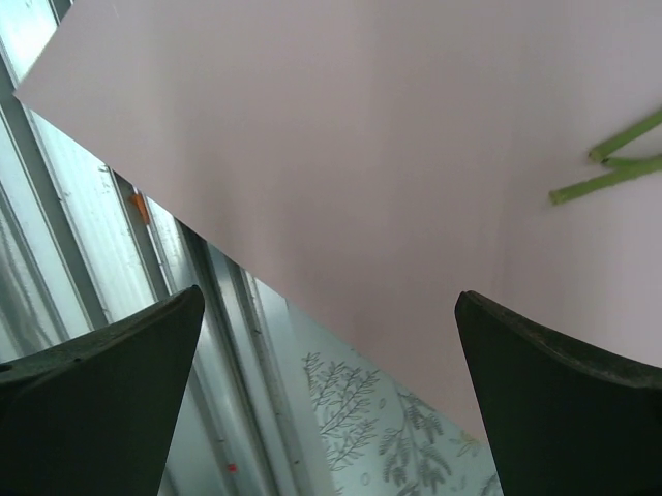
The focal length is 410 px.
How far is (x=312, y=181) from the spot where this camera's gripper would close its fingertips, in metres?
0.050

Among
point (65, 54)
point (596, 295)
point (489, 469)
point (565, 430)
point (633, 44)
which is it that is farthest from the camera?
point (489, 469)

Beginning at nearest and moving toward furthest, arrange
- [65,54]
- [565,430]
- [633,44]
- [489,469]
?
[565,430], [65,54], [633,44], [489,469]

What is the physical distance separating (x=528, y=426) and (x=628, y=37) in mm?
168

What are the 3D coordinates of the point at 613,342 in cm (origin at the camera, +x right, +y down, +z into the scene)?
(14.8, 5.1, 21.2)

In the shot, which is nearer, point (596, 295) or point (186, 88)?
point (186, 88)

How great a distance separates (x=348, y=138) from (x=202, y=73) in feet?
0.198

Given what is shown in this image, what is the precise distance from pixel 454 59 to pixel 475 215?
0.066 metres

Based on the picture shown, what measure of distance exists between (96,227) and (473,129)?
0.160 m

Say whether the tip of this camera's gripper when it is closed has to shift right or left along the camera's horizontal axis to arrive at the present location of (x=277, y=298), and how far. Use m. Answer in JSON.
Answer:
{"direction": "left", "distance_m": 0.023}

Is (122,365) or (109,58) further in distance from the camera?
(109,58)

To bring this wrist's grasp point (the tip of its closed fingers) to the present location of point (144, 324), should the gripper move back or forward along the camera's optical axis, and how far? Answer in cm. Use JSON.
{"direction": "back", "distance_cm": 4.4}

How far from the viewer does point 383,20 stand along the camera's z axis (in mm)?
154

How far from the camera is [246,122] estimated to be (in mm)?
158

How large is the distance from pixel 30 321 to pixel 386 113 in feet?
0.560

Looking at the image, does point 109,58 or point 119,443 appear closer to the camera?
point 119,443

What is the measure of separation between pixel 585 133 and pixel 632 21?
46mm

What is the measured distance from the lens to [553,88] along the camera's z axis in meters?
0.170

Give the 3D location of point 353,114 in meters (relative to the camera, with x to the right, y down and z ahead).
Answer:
(0.008, -0.053, 0.162)

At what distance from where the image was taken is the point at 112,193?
0.159 m

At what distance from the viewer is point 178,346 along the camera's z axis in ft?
0.416

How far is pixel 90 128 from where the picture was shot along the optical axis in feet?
0.497

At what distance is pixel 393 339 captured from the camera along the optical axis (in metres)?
0.193

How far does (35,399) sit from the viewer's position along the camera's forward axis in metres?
0.067

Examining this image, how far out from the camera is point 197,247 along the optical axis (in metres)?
0.171

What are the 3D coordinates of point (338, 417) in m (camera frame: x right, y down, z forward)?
(0.003, 0.085, 0.201)

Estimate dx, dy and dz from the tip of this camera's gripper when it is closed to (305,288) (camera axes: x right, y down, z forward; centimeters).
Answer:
(-1.0, 0.0, 3.1)
